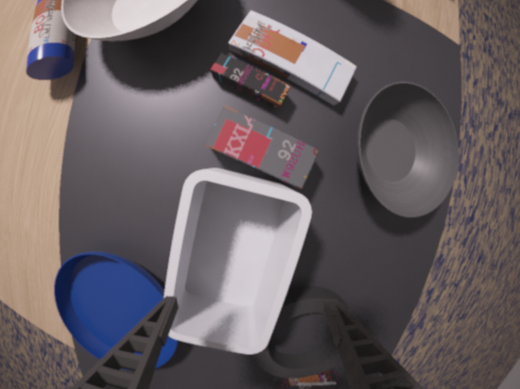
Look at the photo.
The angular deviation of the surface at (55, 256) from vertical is 89°.
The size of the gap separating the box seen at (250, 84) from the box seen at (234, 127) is 21 millimetres.
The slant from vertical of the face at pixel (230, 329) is 0°.
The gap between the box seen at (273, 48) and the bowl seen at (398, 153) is 23 millimetres.
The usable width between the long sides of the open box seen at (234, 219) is 66 millimetres.
